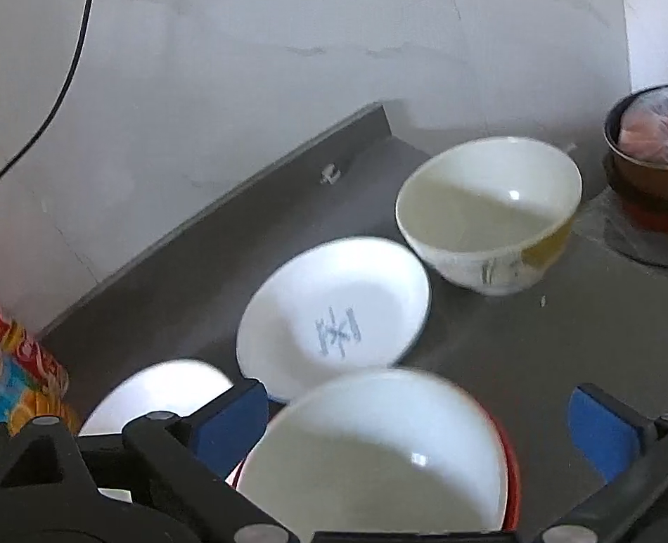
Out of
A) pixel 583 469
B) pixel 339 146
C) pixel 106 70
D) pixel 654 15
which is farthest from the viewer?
pixel 654 15

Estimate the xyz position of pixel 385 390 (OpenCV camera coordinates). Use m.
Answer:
(0.030, 0.071, 0.306)

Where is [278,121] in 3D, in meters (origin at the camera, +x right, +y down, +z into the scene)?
(-0.071, -0.180, 0.615)

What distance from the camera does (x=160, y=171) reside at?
1.893 feet

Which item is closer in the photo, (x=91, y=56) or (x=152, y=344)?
(x=91, y=56)

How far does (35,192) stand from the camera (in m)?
0.513

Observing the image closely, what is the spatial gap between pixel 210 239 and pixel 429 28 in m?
0.395

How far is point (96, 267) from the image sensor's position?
0.589 m

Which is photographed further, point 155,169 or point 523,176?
point 155,169

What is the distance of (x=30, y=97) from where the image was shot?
464 millimetres

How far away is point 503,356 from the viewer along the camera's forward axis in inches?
15.09

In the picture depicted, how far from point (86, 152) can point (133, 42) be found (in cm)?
12.8

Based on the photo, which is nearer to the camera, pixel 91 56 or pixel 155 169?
pixel 91 56

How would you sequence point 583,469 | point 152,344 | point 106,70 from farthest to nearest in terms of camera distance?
point 152,344
point 106,70
point 583,469

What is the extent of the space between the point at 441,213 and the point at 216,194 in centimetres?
29.1

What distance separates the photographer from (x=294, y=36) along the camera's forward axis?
57.1 cm

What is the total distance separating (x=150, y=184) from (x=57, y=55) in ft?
0.615

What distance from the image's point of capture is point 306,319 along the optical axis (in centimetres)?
48.2

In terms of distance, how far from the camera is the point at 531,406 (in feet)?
1.128

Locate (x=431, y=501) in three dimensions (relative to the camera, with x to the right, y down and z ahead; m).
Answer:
(0.057, 0.145, 0.304)

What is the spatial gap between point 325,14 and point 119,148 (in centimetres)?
28.4

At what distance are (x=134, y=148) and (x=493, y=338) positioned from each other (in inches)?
16.79

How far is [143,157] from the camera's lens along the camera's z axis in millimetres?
559
